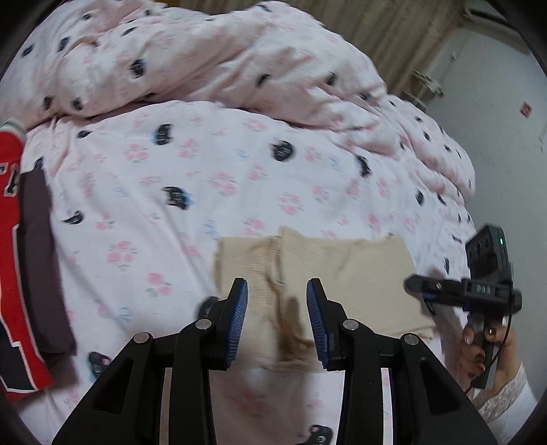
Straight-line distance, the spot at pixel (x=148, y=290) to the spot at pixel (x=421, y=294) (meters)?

Roughly 0.287 m.

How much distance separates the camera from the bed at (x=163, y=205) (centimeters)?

Roughly 17.5 cm.

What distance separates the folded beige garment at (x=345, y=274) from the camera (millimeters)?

Roughly 188 mm.

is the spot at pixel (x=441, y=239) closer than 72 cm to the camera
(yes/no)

Yes.

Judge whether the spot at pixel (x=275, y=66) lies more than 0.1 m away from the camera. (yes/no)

Yes.

